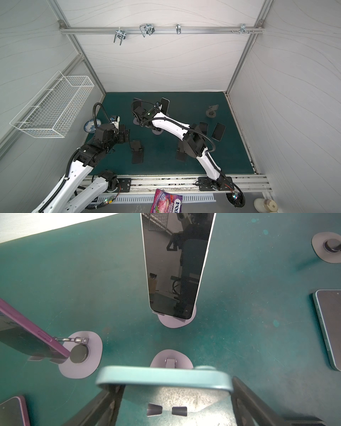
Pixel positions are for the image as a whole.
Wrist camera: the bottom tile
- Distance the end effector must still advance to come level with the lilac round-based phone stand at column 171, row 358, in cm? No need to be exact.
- The lilac round-based phone stand at column 171, row 358: 11 cm.
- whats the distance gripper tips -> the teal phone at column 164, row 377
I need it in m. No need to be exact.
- Estimated at 0.05 m.
